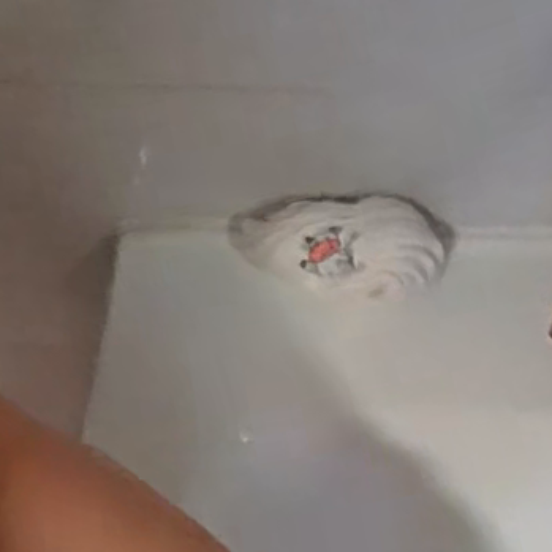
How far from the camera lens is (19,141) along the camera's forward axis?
58.8 cm

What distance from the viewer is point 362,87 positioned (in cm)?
54.5

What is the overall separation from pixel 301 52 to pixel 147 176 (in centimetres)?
14.3

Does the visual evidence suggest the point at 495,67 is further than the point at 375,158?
No

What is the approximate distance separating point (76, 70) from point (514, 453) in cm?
34.0

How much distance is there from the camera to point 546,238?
0.642m

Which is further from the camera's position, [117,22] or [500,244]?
[500,244]

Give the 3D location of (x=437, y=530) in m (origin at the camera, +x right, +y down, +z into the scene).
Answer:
(0.098, 0.152, 0.612)

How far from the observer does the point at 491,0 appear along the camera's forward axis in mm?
492

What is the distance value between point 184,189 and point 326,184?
90mm

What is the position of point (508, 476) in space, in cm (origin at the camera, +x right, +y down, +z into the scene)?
(14.0, 12.0, 60.5)

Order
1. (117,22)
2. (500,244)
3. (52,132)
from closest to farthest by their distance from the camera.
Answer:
(117,22), (52,132), (500,244)

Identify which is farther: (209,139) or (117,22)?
(209,139)

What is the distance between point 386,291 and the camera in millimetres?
594

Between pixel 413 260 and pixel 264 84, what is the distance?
0.455ft

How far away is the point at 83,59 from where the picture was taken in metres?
0.530

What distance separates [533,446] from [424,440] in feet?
0.212

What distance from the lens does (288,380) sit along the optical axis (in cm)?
59.4

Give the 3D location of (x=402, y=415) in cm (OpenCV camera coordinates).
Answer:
(7.6, 8.3, 60.2)

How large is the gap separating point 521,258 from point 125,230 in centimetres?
26.0

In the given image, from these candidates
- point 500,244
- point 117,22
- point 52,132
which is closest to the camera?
point 117,22

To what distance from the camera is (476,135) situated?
57.7cm

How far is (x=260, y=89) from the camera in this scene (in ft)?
1.789
